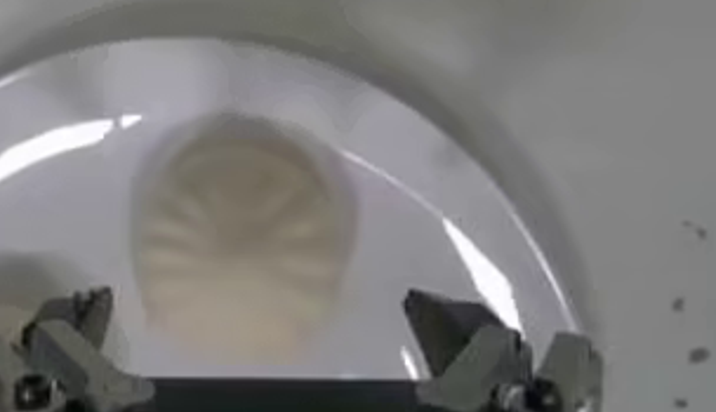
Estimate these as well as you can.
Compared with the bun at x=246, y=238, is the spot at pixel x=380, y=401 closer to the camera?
yes
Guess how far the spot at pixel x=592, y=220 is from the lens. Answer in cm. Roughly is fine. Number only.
34
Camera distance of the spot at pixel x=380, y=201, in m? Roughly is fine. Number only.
0.31
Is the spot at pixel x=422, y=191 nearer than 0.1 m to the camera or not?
no
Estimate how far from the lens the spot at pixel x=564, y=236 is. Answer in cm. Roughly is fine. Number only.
34
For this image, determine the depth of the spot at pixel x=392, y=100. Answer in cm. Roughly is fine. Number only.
30
